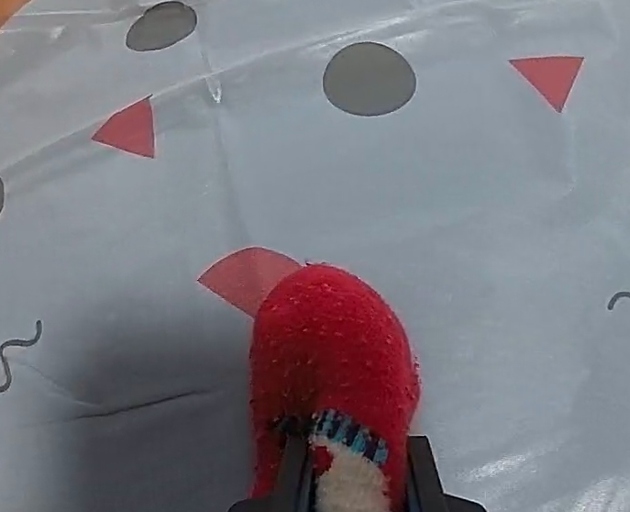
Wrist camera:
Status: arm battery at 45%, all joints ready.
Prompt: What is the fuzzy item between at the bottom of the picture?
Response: Two dark gripper jaws

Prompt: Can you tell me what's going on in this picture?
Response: A fuzzy red item that looks like a sock is at the dark jaws of a gripper, above a shiny grey sheet printed with shapes.

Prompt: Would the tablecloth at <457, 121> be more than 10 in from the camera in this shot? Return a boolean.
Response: false

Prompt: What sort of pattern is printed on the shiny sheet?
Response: It has grey round spots, reddish triangles and wedges, and dark squiggles.

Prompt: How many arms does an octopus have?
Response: An octopus has eight arms.

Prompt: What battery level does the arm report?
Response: The arm's battery is at 45%.

